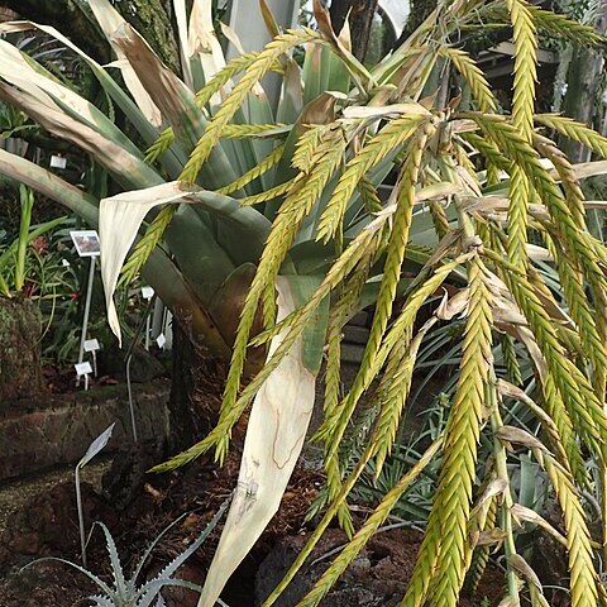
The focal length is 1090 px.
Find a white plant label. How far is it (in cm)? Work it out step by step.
Location: (96, 445)
Edge pixels: (79, 467), (115, 423)
Size in pixels = √((115 - 79)² + (467 - 423)²) = 57 px
Real size ≈ 10.3 cm
Depth = focal length · real size / size in pixels = 1090 · 10.3 / 57 = 197.0 cm
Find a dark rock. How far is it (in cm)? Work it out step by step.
Location: (130, 472)
Edge pixels: (110, 502), (161, 436)
Size in pixels = √((161 - 110)² + (502 - 436)²) = 83 px
Real size ≈ 16.5 cm
Depth = focal length · real size / size in pixels = 1090 · 16.5 / 83 = 216.7 cm
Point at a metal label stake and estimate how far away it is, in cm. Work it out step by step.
Location: (92, 252)
Edge pixels: (79, 385), (87, 230)
Size in pixels = √((87 - 79)² + (385 - 230)²) = 155 px
Real size ≈ 50.2 cm
Depth = focal length · real size / size in pixels = 1090 · 50.2 / 155 = 353.0 cm
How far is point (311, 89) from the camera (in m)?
1.864
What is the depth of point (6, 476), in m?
3.601
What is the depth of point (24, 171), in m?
1.757
